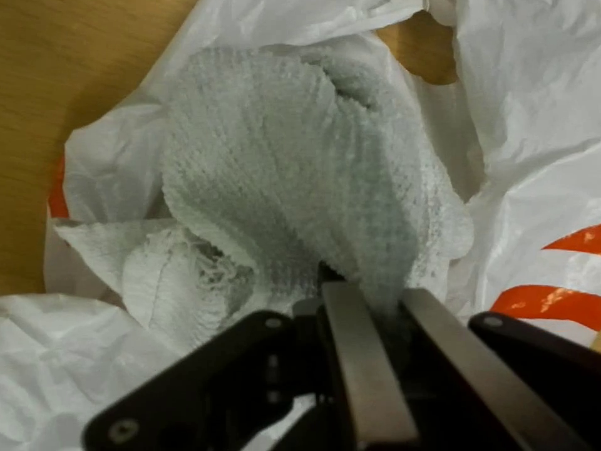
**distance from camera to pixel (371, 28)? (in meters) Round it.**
0.25 meters

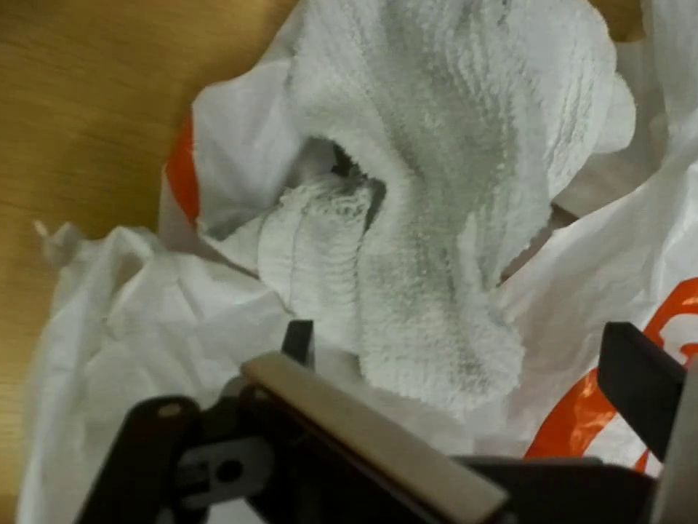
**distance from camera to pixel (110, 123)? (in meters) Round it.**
0.23 meters

